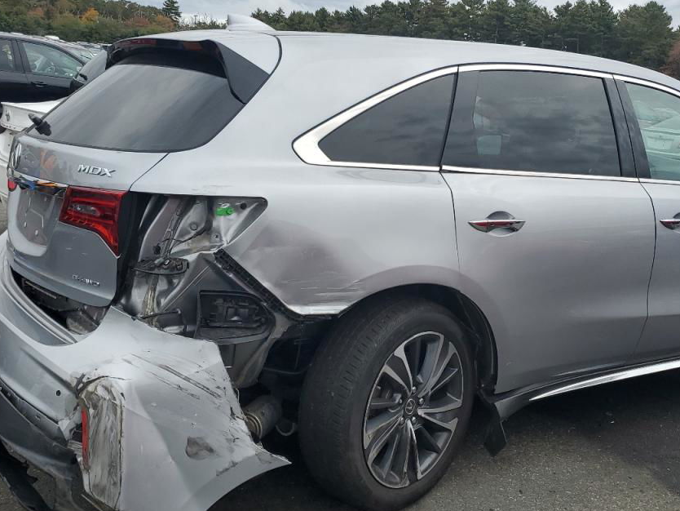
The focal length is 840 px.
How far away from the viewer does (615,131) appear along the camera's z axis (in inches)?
147

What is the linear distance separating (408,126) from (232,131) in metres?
0.69

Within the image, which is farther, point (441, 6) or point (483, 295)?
point (441, 6)

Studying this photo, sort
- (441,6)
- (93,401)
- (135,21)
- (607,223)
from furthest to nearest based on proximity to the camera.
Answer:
(135,21) > (441,6) > (607,223) > (93,401)

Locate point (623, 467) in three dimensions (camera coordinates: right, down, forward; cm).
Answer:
(126, 94, 365)

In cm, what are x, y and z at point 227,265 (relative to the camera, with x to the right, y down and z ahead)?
(-35, 3, 264)

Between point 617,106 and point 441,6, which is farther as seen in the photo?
point 441,6

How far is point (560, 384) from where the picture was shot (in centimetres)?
359

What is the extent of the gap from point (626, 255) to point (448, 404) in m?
1.07

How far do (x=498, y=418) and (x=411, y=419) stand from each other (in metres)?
0.46

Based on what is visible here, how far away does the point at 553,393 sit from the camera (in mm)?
3531

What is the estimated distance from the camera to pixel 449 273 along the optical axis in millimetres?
3039

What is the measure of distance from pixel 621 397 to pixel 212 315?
2750 mm

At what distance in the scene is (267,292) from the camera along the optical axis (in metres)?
2.69

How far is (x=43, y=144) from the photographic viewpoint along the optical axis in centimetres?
312

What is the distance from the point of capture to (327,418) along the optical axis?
9.41ft

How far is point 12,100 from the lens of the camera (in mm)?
12029

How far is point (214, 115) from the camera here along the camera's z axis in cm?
284

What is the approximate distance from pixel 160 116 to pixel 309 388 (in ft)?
3.47

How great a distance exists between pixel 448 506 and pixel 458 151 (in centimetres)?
137

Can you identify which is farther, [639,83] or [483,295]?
[639,83]

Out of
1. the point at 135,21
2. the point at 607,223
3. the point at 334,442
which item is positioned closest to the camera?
the point at 334,442

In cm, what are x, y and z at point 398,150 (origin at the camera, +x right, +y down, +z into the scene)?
(21, -38, 308)
